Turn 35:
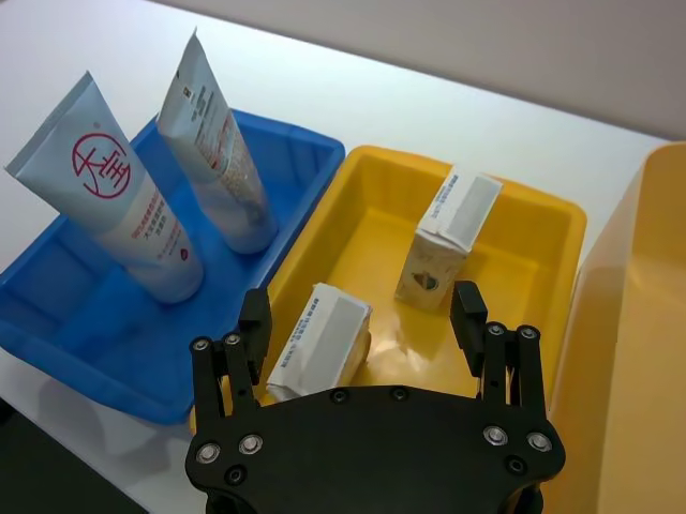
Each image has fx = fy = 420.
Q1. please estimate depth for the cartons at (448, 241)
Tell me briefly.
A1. It's about 24.1 centimetres away.

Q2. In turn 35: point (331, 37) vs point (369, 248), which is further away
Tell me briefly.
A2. The more distant is point (331, 37).

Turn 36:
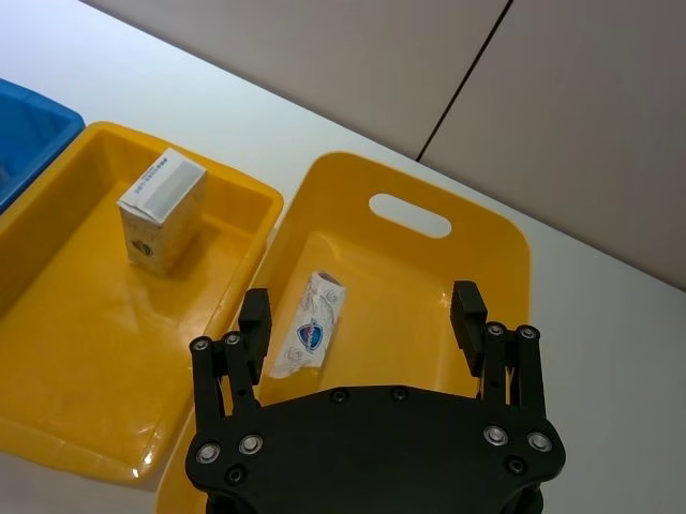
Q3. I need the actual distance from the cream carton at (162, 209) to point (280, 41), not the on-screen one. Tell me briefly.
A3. Roughly 27.1 centimetres.

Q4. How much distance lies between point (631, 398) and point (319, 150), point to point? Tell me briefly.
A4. Just about 43.6 centimetres.

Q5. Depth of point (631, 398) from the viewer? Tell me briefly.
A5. Roughly 44.6 centimetres.

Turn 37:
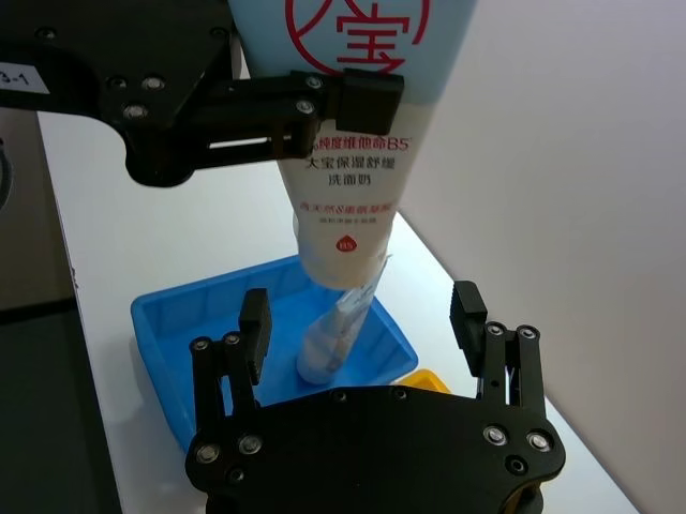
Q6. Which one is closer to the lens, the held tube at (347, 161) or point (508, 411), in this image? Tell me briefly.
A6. Looks like point (508, 411).

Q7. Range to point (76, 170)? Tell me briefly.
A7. 57.9 centimetres or so.

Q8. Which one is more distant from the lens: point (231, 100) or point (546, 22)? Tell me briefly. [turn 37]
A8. Looks like point (546, 22).

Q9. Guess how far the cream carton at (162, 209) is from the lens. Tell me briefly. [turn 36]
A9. I'd estimate 29.3 centimetres.

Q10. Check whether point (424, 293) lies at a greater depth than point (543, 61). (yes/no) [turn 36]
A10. yes

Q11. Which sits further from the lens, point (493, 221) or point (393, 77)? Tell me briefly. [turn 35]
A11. I'd go with point (393, 77).

